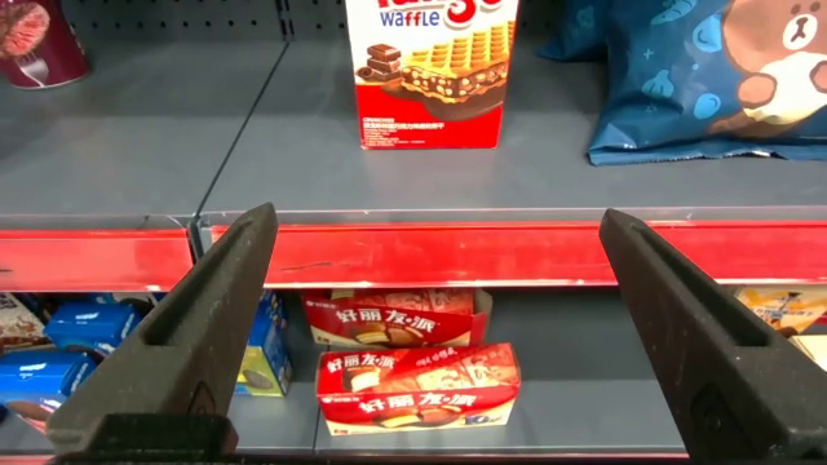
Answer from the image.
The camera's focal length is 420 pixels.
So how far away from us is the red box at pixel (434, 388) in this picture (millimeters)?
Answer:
Approximately 502 mm.
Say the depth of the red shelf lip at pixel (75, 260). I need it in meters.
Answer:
0.256 m, roughly.
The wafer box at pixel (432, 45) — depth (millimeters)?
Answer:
It's roughly 270 mm from the lens.
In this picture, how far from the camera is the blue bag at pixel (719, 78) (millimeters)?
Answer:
Approximately 252 mm.
